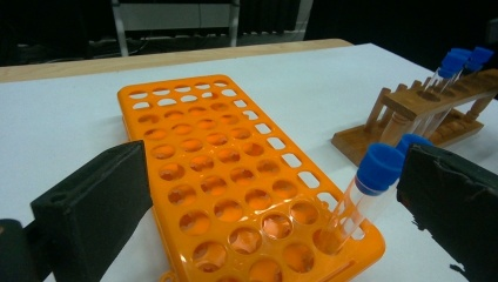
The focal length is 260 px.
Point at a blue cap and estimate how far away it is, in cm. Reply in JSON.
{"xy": [381, 165], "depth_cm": 10.1}
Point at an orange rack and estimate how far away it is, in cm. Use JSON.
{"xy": [239, 186], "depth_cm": 17.8}
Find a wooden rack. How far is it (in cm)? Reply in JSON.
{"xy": [409, 105], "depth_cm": 22.7}
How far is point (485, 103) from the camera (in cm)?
34.6
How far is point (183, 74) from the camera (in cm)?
39.6
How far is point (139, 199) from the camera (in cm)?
7.9
